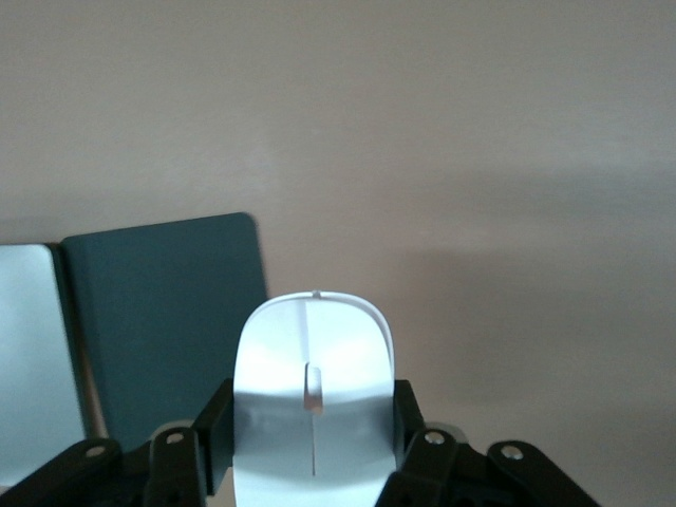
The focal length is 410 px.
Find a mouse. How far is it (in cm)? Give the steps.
Position in the image: (313, 382)
Opposite edges: (233, 398), (392, 398)
Size in the image = 392 - 233 = 159 px
Physical size ≈ 5.3 cm
Depth = focal length · physical size / size in the image = 410 · 5.3 / 159 = 13.7 cm
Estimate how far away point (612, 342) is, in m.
0.290
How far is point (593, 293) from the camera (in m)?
0.285
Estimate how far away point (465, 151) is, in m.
0.277
